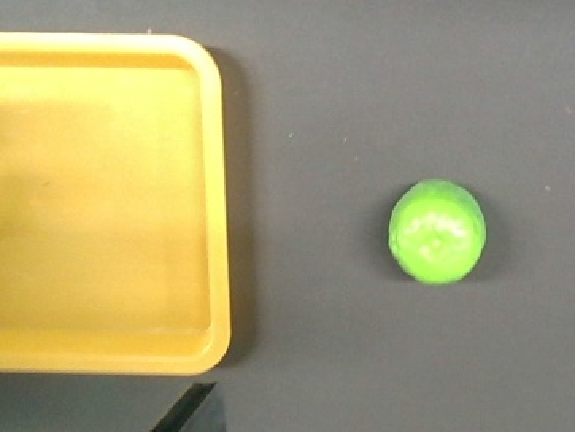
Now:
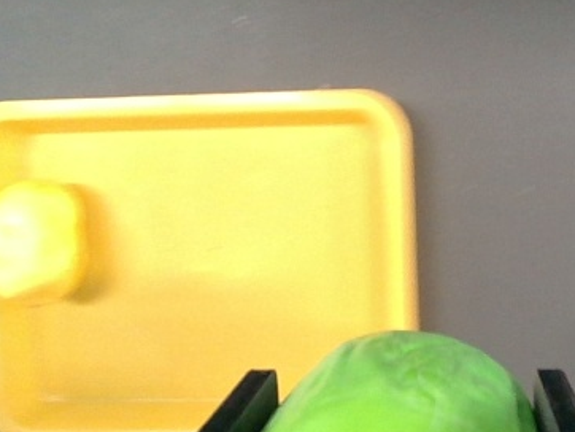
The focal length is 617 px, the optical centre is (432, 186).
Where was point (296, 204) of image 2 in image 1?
[122, 143]
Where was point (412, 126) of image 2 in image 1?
[233, 73]
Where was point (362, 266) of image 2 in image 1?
[186, 205]
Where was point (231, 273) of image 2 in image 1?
[60, 207]
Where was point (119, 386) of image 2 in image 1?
out of view
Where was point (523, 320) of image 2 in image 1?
[337, 263]
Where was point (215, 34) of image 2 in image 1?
out of view
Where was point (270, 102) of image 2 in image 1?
[88, 43]
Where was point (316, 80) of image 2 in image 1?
[141, 23]
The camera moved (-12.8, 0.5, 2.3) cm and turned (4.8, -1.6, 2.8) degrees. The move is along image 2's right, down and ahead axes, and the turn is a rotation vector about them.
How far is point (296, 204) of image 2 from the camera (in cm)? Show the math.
In image 1: (122, 143)
Lens distortion: small
With the camera's turn undone = (122, 143) rotated by (-4.8, 1.6, -2.8) degrees = (143, 210)
Shift in x = 143 - 296 = -153 px
Pixels from centre = 143 - 432 = -289 px
Depth = (focal length × move right - pixels from centre × move ahead) / shift = (617 × (-12.8) - (-289) × 2.3) / (-153) = (-7897.6 - (-664.7)) / (-153) = -7232.9 / (-153) = 47.3 cm
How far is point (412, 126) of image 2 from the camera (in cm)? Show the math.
In image 1: (233, 73)
Lens distortion: small
With the camera's turn undone = (233, 73) rotated by (-4.8, 1.6, -2.8) degrees = (250, 136)
Shift in x = 250 - 412 = -162 px
Pixels from centre = 250 - 432 = -182 px
Depth = (focal length × move right - pixels from centre × move ahead) / shift = (617 × (-12.8) - (-182) × 2.3) / (-162) = (-7897.6 - (-418.6)) / (-162) = -7479 / (-162) = 46.2 cm
